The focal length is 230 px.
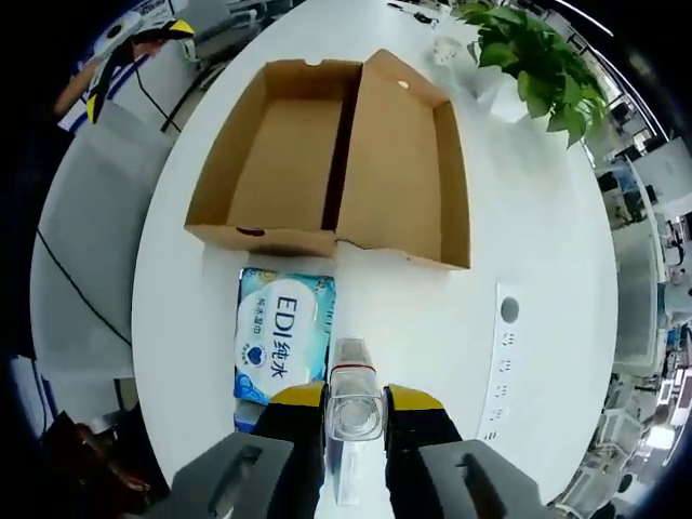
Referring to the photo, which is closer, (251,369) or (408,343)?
(251,369)

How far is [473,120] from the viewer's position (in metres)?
0.335

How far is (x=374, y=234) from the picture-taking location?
20.9 centimetres

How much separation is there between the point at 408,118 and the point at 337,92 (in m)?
0.133

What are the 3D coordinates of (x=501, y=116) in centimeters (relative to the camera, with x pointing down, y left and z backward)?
(-37.0, -32.7, -34.2)

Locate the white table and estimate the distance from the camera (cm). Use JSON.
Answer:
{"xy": [541, 260], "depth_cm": 31.2}

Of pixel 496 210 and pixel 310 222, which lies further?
pixel 496 210

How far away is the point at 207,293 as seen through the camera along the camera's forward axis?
0.814 ft

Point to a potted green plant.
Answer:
(530,65)

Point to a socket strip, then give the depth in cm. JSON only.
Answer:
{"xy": [500, 357], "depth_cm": 28.1}

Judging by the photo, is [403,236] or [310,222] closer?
[403,236]

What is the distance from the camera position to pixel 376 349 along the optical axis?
0.868ft

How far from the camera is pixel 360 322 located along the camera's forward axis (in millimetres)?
266

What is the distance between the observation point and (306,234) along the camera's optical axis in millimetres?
180

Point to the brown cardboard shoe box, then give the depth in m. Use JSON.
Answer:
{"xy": [324, 162], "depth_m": 0.283}

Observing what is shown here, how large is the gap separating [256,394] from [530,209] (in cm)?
50.3

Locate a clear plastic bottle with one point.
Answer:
(353, 368)

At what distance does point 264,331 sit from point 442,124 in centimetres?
38.1

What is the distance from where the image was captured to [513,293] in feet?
0.970

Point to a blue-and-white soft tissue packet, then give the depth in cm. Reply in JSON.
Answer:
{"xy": [279, 346], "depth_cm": 18.8}

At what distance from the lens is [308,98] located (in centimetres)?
29.4

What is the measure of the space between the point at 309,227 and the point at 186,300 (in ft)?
0.642

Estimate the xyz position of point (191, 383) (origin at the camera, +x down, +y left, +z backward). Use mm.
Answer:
(144, 228, -230)
